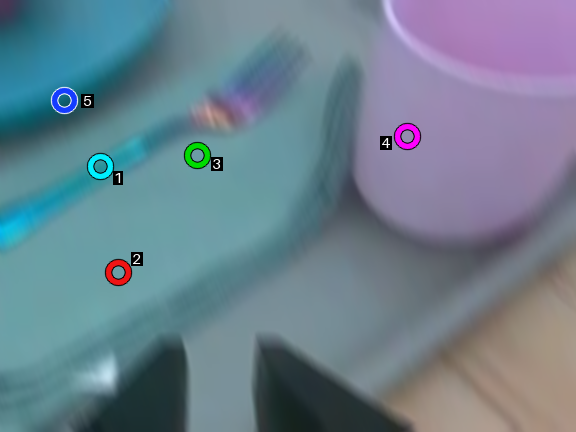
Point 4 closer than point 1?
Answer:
Yes
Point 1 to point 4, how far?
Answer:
Somewhere around 0.138 m.
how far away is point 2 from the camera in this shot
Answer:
About 0.259 m from the camera.
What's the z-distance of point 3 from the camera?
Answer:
0.308 m.
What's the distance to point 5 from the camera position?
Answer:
0.294 m, roughly.
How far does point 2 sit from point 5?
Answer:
They're about 0.095 m apart.
